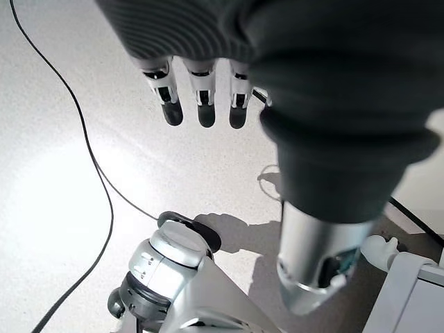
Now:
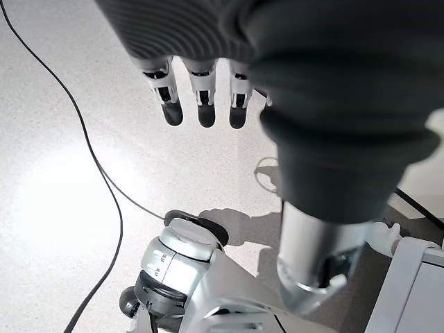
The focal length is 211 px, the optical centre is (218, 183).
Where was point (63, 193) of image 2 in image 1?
[59, 190]
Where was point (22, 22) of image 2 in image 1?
[31, 21]
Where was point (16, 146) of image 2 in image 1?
[16, 141]
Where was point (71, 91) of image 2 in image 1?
[74, 90]
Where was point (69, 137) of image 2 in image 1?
[69, 134]
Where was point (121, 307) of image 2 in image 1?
[109, 307]
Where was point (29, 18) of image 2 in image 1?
[38, 18]
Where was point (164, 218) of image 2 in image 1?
[157, 219]
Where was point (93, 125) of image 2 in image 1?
[93, 124]
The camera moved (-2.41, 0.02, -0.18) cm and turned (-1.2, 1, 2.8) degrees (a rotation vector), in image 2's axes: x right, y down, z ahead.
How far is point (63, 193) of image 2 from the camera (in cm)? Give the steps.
Match in image 1: (59, 190)
Lens distortion: small
Corrected for the turn = (59, 190) rotated by (1.2, -1, -2.8) degrees = (54, 194)
Shift in x = 54 - 63 = -9 px, too small to triangulate
Estimated depth ~ 59.1 cm
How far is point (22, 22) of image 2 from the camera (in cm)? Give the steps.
Match in image 1: (31, 21)
Lens distortion: small
Corrected for the turn = (31, 21) rotated by (1.2, -1, -2.8) degrees = (13, 21)
Shift in x = 13 - 22 = -9 px, too small to triangulate
Estimated depth ~ 61.8 cm
